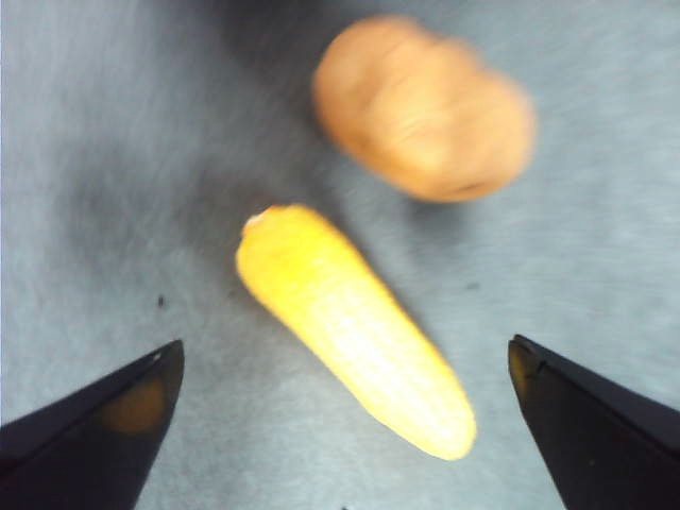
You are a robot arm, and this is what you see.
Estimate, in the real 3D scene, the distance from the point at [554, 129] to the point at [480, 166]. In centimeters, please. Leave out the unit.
10.1
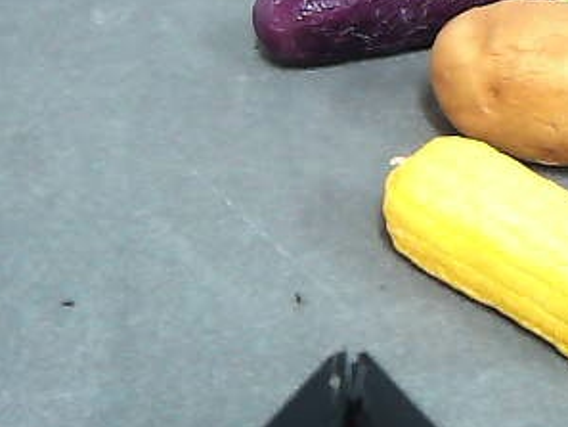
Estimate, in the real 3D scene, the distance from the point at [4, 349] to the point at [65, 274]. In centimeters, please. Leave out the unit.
3.3
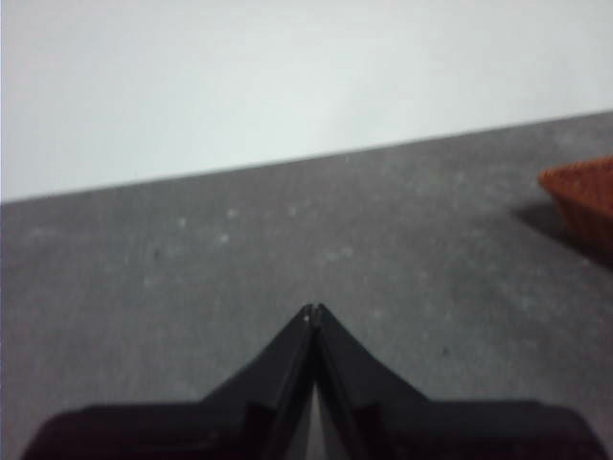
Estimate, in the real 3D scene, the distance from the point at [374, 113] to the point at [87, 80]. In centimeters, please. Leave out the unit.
46.6
